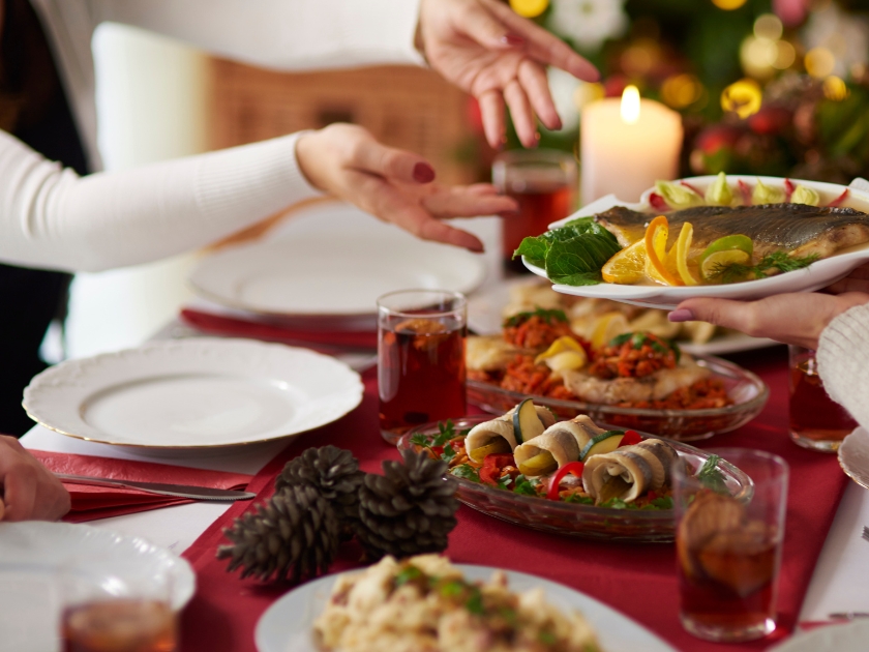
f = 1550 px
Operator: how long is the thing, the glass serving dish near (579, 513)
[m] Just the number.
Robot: 0.26
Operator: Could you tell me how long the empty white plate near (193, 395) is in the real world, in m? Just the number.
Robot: 0.31
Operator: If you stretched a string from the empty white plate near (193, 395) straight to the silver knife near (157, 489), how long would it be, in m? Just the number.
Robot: 0.23
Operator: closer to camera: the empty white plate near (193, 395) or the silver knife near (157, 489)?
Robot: silver knife
